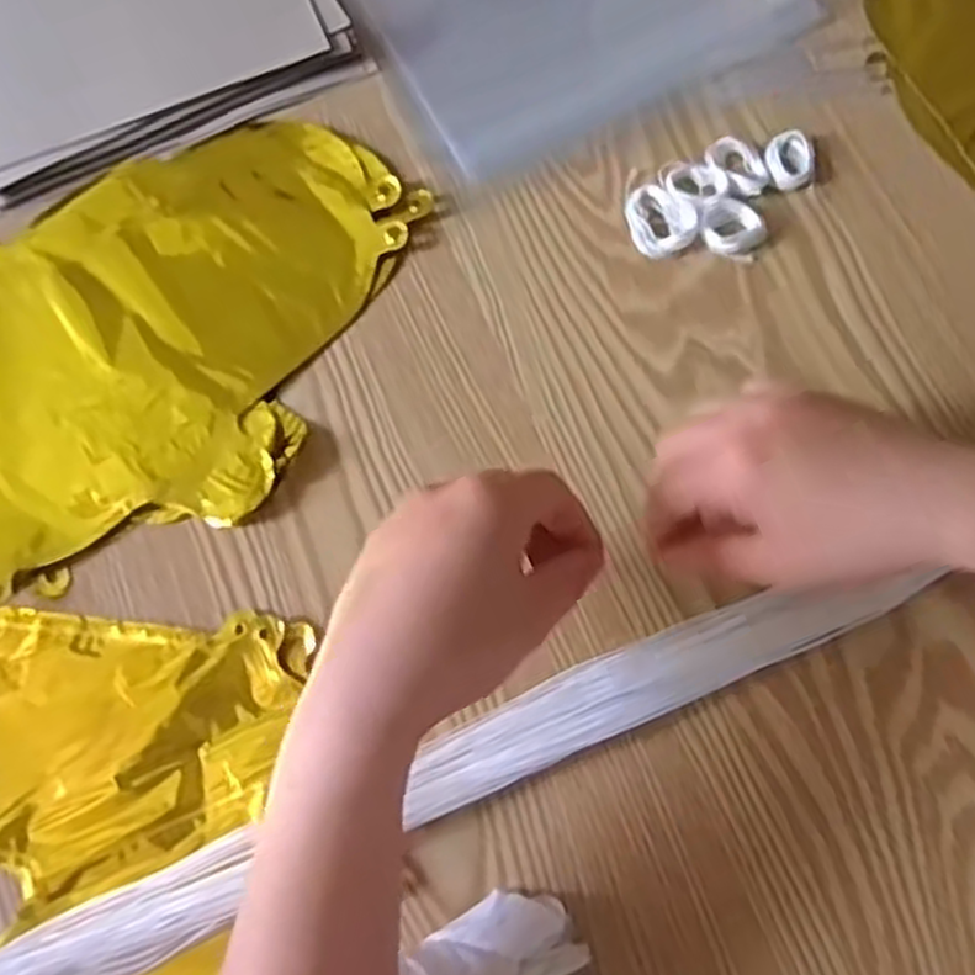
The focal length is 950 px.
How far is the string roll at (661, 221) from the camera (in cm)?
44.1
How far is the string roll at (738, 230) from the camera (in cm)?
44.2
